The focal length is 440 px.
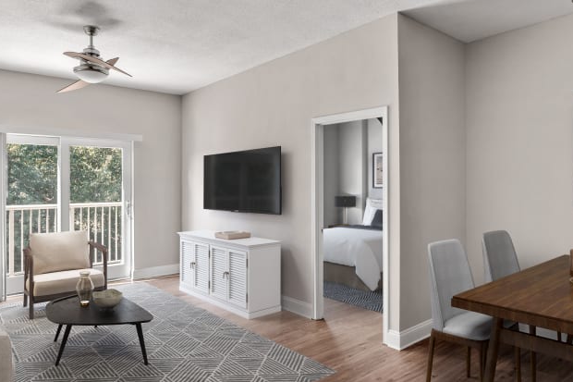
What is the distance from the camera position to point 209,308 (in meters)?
4.87

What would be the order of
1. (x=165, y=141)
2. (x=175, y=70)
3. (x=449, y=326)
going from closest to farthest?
1. (x=449, y=326)
2. (x=175, y=70)
3. (x=165, y=141)

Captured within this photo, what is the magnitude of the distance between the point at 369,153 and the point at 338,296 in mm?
3240

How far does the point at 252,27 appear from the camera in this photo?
3914 mm

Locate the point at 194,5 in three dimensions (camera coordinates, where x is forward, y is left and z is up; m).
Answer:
(3.44, 0.72, 1.47)

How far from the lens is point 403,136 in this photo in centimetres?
355

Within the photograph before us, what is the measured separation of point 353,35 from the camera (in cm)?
393

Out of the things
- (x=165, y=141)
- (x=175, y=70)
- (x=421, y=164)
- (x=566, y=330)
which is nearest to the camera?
(x=566, y=330)

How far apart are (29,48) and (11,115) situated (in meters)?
1.26

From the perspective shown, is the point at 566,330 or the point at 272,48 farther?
the point at 272,48

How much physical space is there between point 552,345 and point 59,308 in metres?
3.51

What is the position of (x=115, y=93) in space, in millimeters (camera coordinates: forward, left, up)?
(6177, 2377, 1364)

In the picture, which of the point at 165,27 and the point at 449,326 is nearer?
the point at 449,326

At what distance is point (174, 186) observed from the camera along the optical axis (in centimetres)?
678

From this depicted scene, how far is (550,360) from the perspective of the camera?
324cm

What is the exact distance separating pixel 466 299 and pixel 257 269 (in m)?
2.60

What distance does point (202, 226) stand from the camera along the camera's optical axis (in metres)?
6.29

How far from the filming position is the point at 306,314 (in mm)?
4494

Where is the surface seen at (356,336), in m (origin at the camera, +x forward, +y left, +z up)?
(3.89, -0.63, -1.28)

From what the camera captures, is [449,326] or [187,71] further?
[187,71]

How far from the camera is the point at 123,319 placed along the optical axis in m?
3.34

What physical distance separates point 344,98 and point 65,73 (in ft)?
12.1

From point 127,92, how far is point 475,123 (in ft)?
15.4
